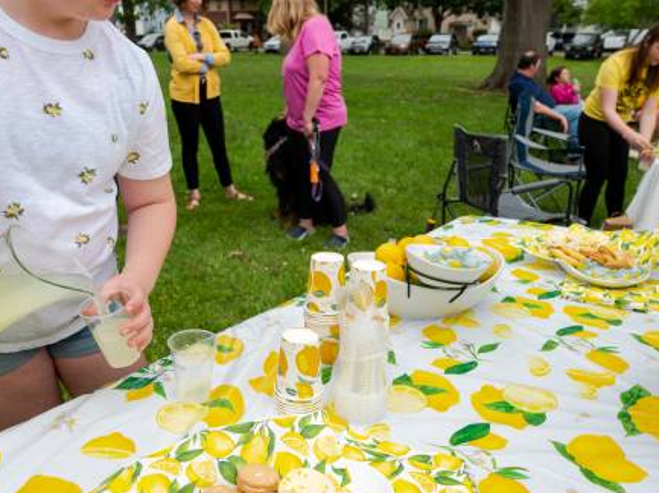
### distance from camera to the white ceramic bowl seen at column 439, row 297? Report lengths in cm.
112.8

